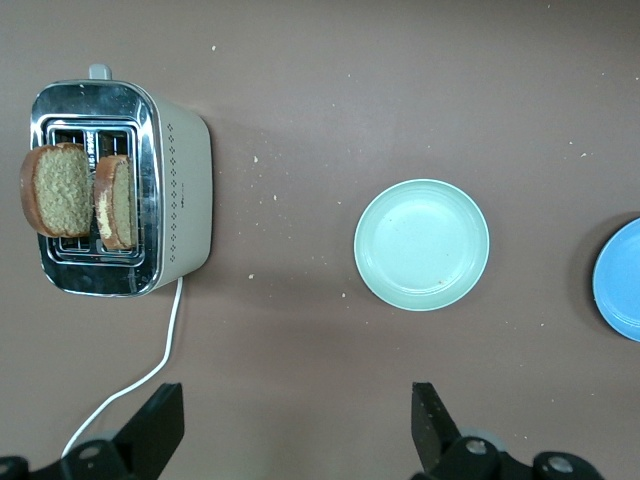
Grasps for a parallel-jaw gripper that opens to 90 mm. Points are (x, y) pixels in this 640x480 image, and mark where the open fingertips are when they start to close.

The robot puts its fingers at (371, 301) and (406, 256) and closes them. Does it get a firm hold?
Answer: Yes

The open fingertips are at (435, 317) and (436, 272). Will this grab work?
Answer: Yes

